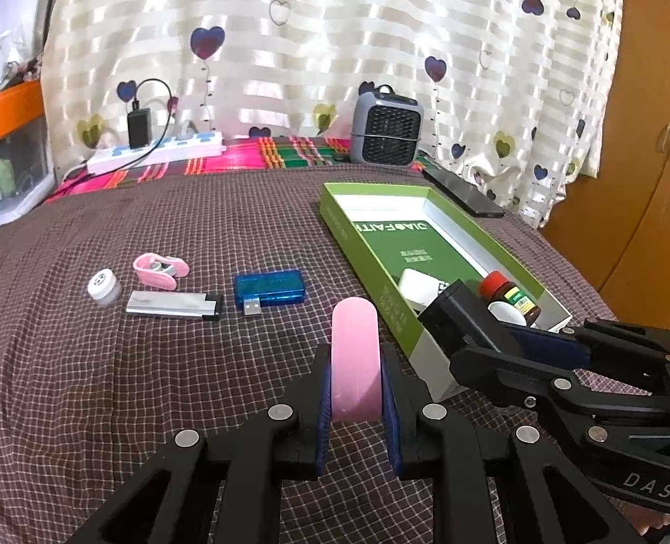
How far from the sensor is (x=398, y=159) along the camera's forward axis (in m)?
0.48

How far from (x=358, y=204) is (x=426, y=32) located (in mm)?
499

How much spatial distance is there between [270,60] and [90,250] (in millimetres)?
446

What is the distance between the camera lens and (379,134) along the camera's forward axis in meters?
0.45

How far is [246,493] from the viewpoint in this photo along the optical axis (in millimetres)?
50

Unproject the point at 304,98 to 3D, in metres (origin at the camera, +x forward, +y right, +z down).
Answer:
(0.539, -0.064, -0.346)

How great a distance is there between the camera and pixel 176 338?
188 millimetres

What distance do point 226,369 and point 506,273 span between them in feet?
0.87

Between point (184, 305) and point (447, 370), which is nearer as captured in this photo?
point (447, 370)

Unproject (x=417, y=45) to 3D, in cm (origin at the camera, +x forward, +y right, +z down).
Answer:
(52.3, 17.5, -50.4)

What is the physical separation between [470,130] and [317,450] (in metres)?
0.81

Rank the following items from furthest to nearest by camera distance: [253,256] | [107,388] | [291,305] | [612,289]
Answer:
[612,289]
[253,256]
[291,305]
[107,388]

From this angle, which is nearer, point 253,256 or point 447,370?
point 447,370

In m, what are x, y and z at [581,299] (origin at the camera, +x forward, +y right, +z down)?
(0.285, 0.303, 0.034)

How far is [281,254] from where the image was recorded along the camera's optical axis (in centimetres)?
27.3

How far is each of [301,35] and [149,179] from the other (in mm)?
374

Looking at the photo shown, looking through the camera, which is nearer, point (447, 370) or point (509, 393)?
point (509, 393)

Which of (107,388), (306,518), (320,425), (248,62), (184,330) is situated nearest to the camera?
(320,425)

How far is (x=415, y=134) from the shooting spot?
45.9 cm

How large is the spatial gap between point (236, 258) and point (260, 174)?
199 mm

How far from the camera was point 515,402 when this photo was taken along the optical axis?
0.09 meters

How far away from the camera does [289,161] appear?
47.1 cm

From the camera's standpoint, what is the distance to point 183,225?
29.1 centimetres
